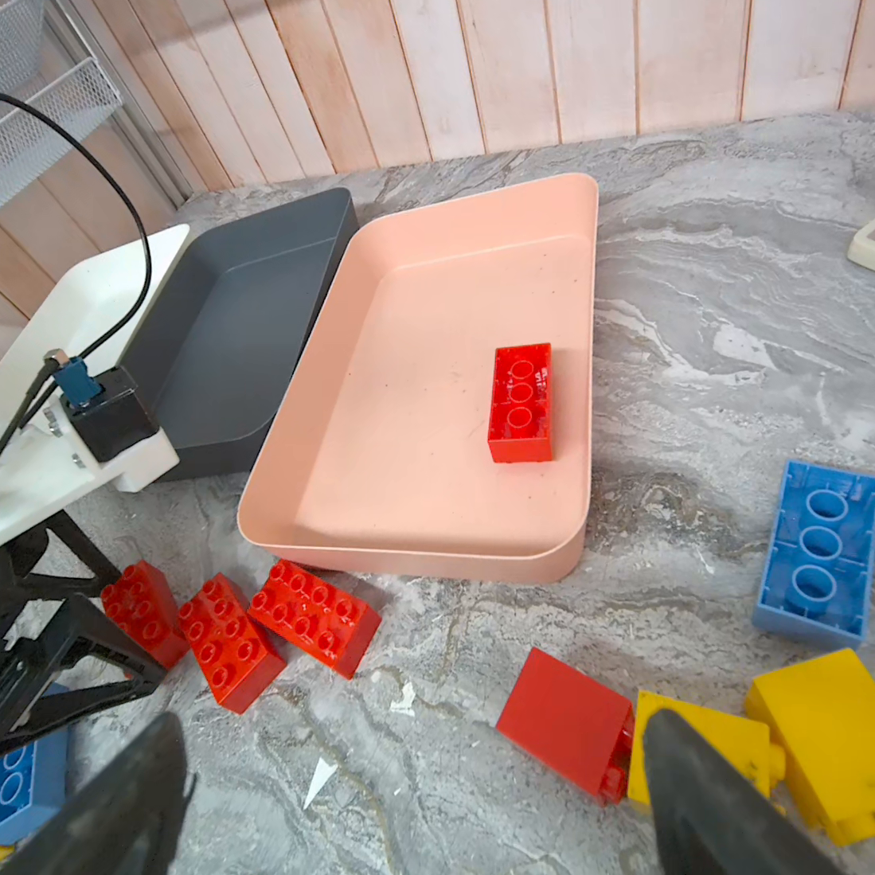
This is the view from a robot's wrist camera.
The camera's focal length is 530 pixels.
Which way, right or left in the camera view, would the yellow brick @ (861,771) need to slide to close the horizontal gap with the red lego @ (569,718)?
left

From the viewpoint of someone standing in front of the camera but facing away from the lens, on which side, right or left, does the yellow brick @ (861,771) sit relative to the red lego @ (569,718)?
right

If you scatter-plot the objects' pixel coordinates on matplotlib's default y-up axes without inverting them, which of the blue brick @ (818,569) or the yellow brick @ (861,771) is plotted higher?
the yellow brick

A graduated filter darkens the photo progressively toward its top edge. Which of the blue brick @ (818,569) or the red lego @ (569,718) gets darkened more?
the blue brick

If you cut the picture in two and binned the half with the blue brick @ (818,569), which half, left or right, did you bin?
right

